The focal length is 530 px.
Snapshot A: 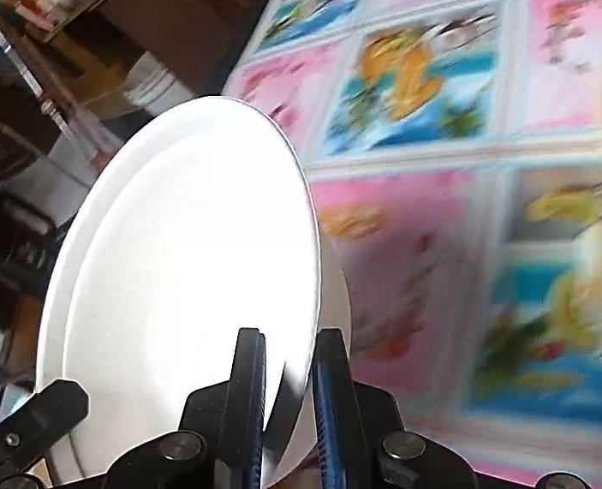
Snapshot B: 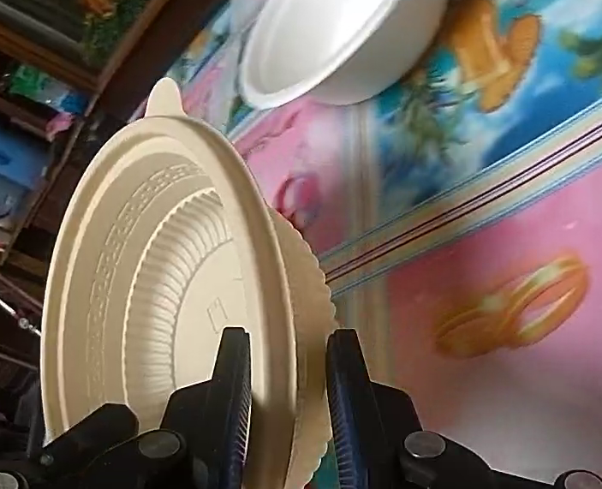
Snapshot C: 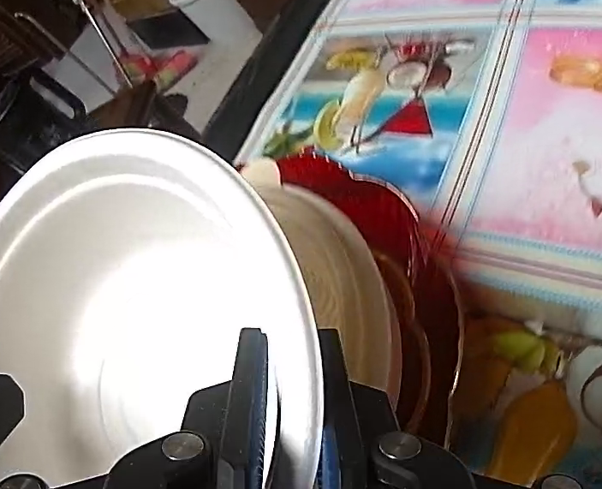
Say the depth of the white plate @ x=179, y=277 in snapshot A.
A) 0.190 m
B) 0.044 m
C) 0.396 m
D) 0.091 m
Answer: A
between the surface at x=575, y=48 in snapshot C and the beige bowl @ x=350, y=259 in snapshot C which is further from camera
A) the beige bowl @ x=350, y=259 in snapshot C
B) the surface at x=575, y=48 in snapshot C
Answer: B
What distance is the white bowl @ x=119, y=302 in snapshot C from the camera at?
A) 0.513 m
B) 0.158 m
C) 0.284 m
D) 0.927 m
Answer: B
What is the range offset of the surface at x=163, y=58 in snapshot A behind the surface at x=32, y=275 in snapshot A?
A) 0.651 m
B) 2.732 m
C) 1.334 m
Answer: A
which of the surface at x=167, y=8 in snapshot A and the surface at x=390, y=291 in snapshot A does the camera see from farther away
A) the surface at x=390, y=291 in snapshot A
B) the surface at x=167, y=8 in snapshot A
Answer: B
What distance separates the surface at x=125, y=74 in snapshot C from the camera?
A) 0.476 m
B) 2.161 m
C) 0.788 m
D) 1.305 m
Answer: B
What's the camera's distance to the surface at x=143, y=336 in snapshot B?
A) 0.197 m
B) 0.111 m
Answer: A
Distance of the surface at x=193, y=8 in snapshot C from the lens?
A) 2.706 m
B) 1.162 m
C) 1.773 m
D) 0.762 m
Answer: C
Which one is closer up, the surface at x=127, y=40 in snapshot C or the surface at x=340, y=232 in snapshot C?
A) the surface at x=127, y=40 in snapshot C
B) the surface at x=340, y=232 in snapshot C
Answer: B
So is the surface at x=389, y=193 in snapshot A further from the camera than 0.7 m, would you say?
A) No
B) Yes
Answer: A
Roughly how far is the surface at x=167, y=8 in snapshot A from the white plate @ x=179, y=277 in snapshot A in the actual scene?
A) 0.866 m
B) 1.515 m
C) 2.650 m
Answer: B
